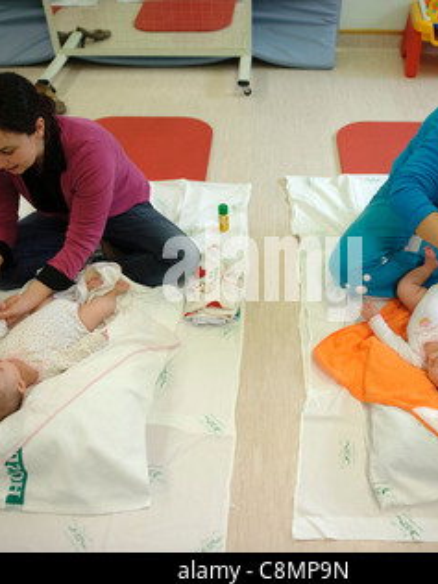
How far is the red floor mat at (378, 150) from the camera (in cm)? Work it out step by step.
Edge pixels: (335, 134), (414, 134)
Real size ≈ 36.1 cm
Size in the image = 414 - 335 = 79 px
Focal length ≈ 520 px
Distance from the camera = focal length × real size / size in the image = 520 × 36.1 / 79 = 237.6 cm
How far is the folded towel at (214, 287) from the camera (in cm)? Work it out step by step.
Edge pixels: (228, 234), (209, 325)
Real size ≈ 28.0 cm
Size in the image = √((228 - 209)² + (325 - 234)²) = 93 px
Distance from the camera = focal length × real size / size in the image = 520 × 28.0 / 93 = 156.6 cm
